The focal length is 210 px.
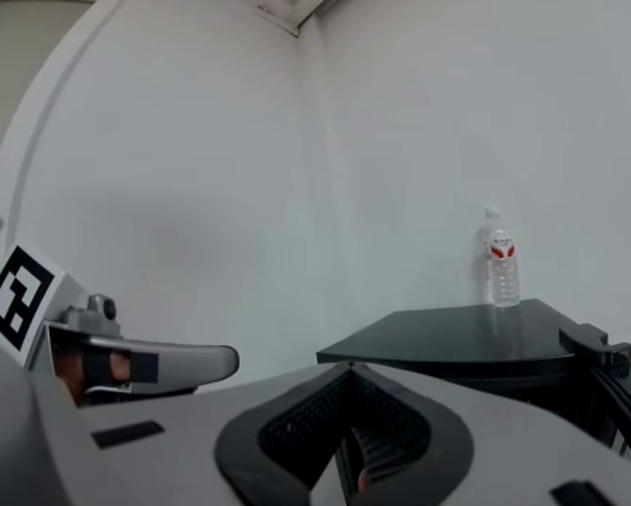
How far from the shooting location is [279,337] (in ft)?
2.139

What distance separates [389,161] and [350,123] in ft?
0.811

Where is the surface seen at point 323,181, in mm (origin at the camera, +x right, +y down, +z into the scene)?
(25, -274, 794)

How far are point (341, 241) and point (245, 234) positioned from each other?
314mm

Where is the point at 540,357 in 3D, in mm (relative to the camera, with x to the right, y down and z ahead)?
(219, 105, 125)

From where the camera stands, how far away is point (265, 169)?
74.2 cm

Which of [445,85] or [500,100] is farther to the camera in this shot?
[445,85]

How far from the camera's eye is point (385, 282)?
2.043 ft

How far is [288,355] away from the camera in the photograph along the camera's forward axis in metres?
0.653

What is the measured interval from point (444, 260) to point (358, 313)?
1.089 ft

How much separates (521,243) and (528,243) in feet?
0.056

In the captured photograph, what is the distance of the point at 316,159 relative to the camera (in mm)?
824

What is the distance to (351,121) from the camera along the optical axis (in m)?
0.717

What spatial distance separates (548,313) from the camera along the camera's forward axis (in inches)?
8.73

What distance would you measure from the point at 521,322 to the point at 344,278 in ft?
1.765

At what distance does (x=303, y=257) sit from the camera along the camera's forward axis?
2.556ft

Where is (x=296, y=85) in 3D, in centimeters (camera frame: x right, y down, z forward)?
(-12.3, -83.3, 92.7)

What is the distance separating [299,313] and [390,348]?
47.5 cm

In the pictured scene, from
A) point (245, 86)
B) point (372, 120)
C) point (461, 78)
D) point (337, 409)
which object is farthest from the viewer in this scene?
point (245, 86)

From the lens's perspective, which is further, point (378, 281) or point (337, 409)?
point (378, 281)

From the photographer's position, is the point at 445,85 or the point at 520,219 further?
the point at 445,85

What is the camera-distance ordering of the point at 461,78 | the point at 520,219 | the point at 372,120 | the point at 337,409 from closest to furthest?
the point at 337,409 < the point at 520,219 < the point at 461,78 < the point at 372,120

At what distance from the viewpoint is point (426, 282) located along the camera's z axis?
535mm
